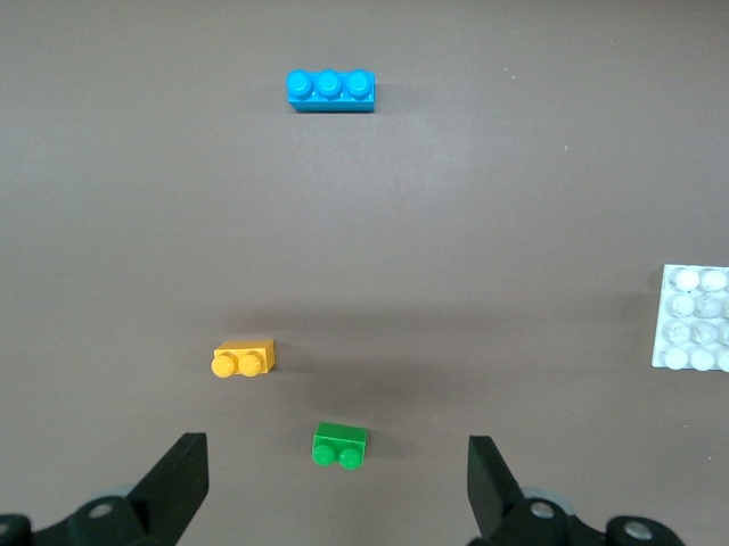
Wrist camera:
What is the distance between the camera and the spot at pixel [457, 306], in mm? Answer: 541
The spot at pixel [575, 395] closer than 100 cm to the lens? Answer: yes
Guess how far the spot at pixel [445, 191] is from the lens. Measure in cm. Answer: 52.4
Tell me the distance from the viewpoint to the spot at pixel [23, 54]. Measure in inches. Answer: 20.3
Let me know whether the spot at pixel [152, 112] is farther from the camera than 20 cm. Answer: yes
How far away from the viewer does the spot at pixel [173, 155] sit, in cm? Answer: 52.8
